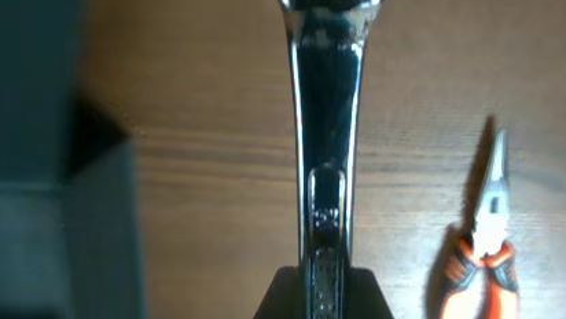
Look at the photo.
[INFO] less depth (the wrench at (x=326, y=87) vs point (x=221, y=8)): wrench at (x=326, y=87)
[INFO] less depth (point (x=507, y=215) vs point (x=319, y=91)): point (x=319, y=91)
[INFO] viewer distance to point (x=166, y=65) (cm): 25.4
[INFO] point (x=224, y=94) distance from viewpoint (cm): 25.9
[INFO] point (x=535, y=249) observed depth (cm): 28.9
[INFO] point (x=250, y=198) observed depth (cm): 28.2
